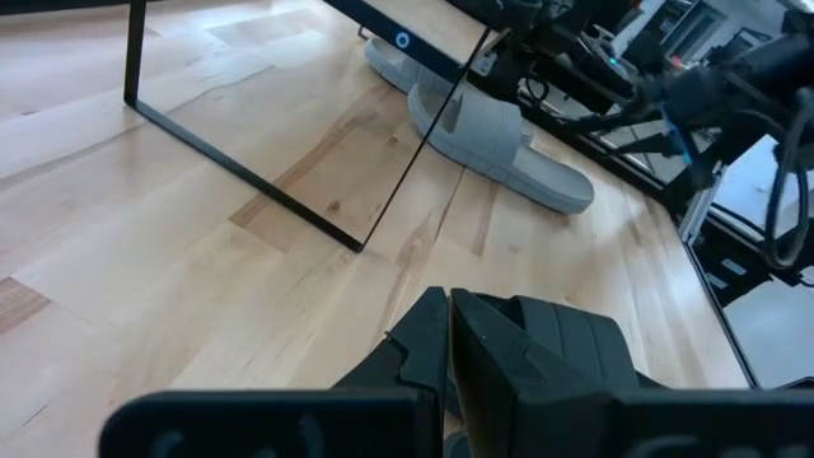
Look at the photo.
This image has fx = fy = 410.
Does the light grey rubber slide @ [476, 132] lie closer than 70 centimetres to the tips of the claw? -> yes
